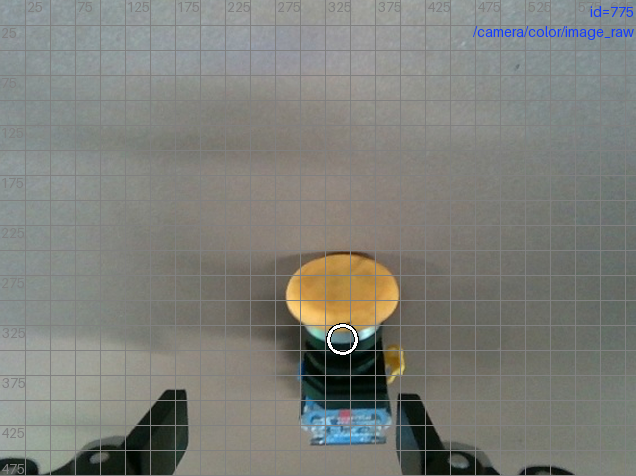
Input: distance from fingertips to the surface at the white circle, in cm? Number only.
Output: 4.4
